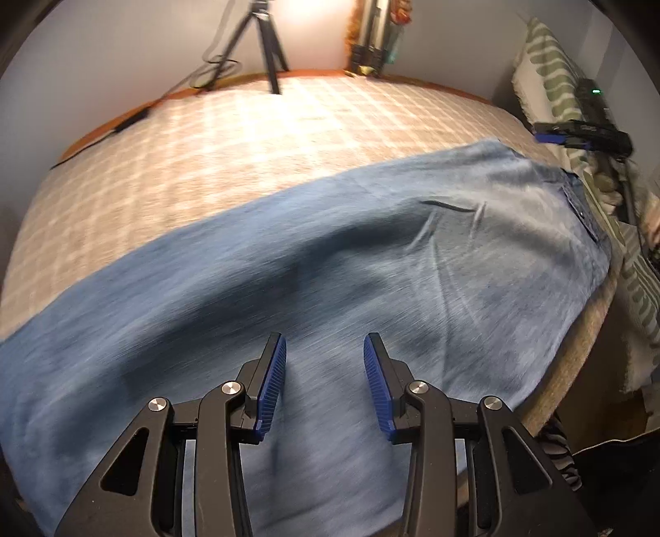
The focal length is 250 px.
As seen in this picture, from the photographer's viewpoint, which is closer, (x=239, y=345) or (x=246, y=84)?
(x=239, y=345)

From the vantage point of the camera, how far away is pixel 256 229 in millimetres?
149

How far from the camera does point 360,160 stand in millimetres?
206

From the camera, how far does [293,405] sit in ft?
0.363

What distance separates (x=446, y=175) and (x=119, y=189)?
0.314 meters

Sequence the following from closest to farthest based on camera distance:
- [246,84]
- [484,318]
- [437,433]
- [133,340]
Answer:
[437,433] < [133,340] < [484,318] < [246,84]

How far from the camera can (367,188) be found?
18.4 centimetres

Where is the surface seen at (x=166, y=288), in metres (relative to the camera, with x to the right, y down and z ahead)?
(-0.092, 0.009, 0.124)

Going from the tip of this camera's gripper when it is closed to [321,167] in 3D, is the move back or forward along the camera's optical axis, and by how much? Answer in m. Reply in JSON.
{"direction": "forward", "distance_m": 0.065}

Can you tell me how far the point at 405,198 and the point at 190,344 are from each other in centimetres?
17.1

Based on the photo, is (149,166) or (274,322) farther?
(149,166)

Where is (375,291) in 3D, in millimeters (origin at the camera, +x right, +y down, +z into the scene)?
(27, 10, 145)

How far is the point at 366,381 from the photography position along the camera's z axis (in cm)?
12.0

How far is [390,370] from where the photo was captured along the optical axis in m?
0.087

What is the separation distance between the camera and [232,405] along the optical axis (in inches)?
2.69

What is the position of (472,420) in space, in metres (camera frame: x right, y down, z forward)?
(0.045, 0.046, 0.061)

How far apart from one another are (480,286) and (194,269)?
18.4cm

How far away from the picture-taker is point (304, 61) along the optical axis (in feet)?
1.232

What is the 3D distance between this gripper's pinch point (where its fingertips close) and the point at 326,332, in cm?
0.5

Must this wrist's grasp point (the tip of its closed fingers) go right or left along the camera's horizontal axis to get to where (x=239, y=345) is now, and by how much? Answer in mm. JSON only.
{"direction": "left", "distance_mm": 45}

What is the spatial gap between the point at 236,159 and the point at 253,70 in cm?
33.9

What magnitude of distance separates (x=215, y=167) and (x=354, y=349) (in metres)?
0.178

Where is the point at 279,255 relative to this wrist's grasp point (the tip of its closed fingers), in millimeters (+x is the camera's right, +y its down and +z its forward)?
(-27, -44, 6)

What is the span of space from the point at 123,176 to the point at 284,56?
381 millimetres

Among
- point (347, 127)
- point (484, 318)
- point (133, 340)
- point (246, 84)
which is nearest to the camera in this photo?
point (133, 340)

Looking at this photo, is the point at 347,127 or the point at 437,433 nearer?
the point at 437,433

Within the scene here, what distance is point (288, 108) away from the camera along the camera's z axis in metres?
0.252
